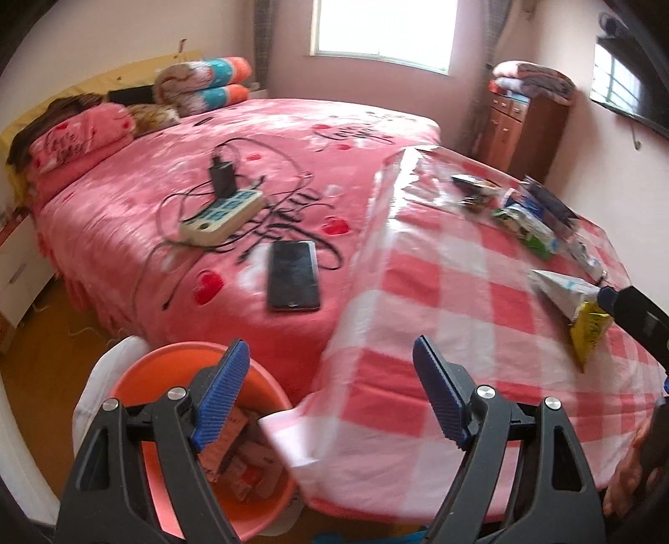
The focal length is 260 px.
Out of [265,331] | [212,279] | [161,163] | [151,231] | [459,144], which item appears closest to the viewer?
[265,331]

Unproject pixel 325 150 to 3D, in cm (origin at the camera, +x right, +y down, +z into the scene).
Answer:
(-1.6, -36.5, 70.1)

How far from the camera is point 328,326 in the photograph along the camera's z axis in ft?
0.95

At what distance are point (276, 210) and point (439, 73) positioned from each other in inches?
97.76

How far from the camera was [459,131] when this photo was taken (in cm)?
207.6

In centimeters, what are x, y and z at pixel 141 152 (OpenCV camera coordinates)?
(-86.0, -55.0, 83.0)

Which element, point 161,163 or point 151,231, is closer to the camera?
point 151,231

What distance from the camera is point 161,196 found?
1.725 feet

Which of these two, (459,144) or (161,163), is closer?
(161,163)

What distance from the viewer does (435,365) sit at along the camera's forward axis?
3.49 inches

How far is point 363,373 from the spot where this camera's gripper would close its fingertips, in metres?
0.05

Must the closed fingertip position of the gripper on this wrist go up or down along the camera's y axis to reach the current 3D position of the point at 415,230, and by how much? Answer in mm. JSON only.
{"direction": "up", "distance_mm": 83}

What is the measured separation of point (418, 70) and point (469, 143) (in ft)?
2.92

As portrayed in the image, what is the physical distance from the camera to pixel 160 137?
940 millimetres

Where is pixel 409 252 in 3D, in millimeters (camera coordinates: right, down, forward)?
(79, -21, 249)

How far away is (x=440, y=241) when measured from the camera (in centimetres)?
26.7

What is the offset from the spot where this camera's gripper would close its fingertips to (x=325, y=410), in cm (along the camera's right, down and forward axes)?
(-0.3, 5.7, 2.3)

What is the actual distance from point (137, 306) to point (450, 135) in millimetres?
2796

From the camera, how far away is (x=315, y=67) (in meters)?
2.06

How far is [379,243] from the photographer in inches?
10.44

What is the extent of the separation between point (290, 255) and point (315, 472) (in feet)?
0.96

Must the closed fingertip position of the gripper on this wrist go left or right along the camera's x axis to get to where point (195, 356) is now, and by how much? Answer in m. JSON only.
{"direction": "left", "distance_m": 0.145}

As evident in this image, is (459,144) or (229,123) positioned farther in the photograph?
(459,144)

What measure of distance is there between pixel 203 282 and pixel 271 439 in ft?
0.79

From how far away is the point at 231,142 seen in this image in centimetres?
77.7

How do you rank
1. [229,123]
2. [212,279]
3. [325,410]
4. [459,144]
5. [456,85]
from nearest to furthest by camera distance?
[325,410] → [212,279] → [229,123] → [456,85] → [459,144]

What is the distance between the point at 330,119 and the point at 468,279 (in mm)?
1059
